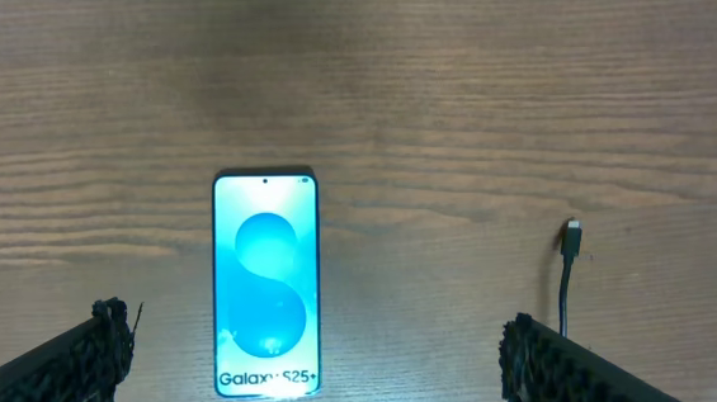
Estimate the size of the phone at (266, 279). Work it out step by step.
True span ≈ 16.1 cm
Opposite edges: (265, 169), (268, 396)
Span in pixels = √((268 − 265)² + (396 − 169)²) = 227 px
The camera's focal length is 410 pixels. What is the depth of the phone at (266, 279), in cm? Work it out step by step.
Distance = focal length × true span ÷ span in pixels = 410 × 16.1 ÷ 227 = 29.1 cm
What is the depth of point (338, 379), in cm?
30.1
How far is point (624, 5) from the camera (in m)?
0.326
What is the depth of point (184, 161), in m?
0.299
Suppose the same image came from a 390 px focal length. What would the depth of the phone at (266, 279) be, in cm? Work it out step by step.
Distance = focal length × true span ÷ span in pixels = 390 × 16.1 ÷ 227 = 27.7 cm
